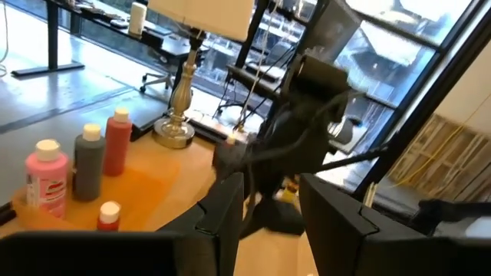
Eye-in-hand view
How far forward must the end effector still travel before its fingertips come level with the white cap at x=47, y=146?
24.3 centimetres
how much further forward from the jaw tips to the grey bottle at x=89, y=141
31.4 centimetres
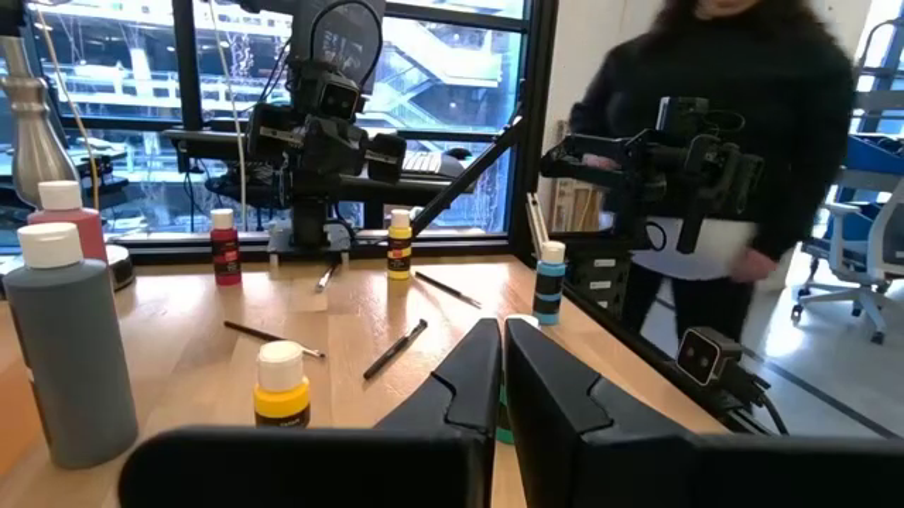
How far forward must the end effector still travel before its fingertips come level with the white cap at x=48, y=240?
15.9 centimetres
